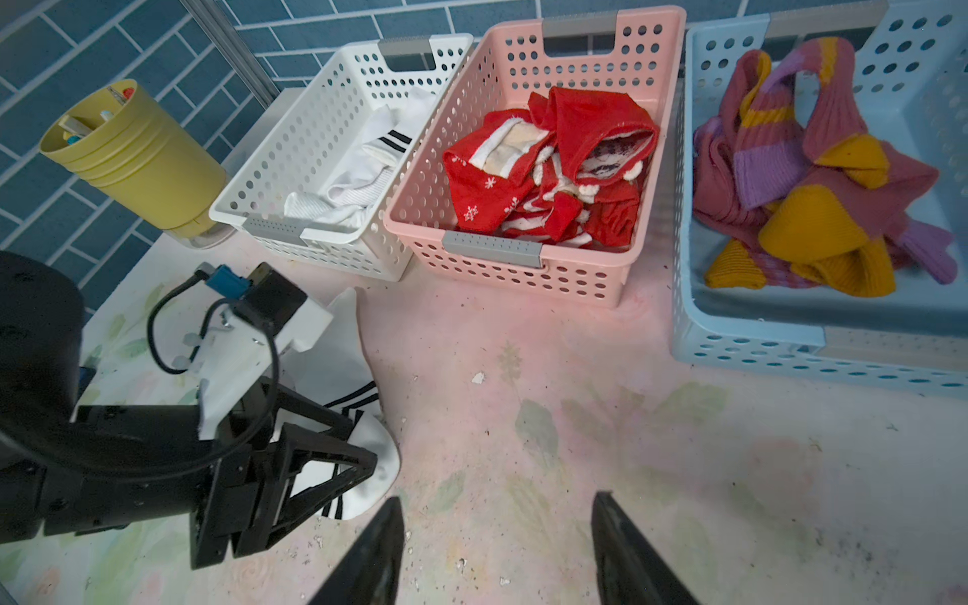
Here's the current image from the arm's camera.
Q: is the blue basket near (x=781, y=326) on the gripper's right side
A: Yes.
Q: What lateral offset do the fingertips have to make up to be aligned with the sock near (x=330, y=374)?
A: 15.6 centimeters to the left.
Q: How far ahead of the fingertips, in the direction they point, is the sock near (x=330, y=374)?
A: ~21.0 centimeters.
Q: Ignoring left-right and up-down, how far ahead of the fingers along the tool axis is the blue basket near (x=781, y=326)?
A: ~10.1 centimeters.
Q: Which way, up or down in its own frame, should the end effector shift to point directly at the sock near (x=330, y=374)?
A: Down.
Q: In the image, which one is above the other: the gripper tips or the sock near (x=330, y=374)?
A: The sock near (x=330, y=374).
